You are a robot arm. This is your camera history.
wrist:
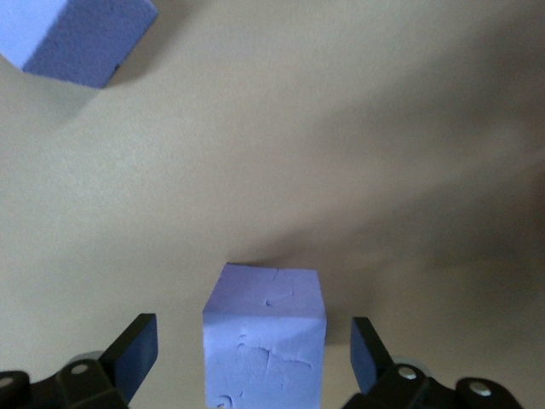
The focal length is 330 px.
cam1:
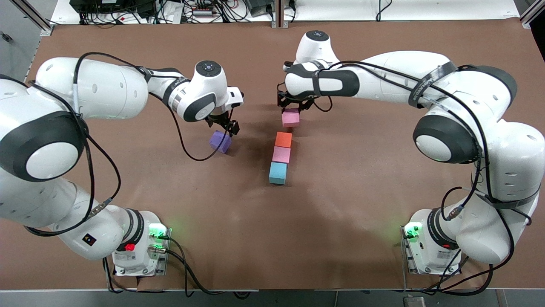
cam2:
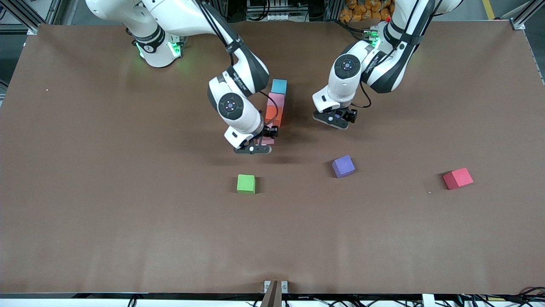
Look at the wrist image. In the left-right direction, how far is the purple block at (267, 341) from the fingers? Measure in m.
Right by 0.006 meters.
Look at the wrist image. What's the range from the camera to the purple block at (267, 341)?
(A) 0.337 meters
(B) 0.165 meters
B
